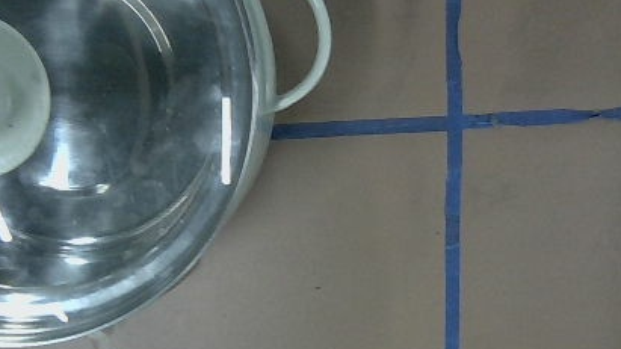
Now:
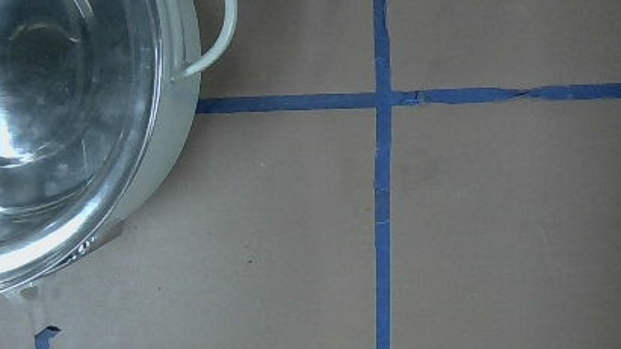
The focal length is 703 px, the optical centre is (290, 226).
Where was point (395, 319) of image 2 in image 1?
[464, 344]
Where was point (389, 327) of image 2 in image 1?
out of view
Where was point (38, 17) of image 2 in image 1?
[110, 48]
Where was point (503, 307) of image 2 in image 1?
[574, 331]
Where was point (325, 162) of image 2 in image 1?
[395, 187]
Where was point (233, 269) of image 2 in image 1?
[300, 296]
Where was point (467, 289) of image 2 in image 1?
[538, 313]
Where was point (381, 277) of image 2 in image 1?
[450, 302]
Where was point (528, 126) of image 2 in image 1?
[601, 148]
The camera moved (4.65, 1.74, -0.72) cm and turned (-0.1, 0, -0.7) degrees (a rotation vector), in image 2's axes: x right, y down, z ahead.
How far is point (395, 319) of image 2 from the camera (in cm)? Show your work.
In image 1: (464, 344)
Lens distortion: small
Corrected for the turn = (464, 344) rotated by (0.1, 0, 0.7) degrees = (463, 345)
Disparity in x = 463 − 395 = 68 px
Pixels from centre = 463 − 290 = 173 px
Depth = (focal length × move right − pixels from centre × move ahead) / disparity = (703 × 4.65 − 173 × (-0.72)) / 68 = (3268.95 − (-124.56)) / 68 = 3393.51 / 68 = 49.9 cm
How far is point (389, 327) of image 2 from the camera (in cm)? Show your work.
In image 1: out of view, so can't triangulate
Depth by eye ≈ 50.1 cm
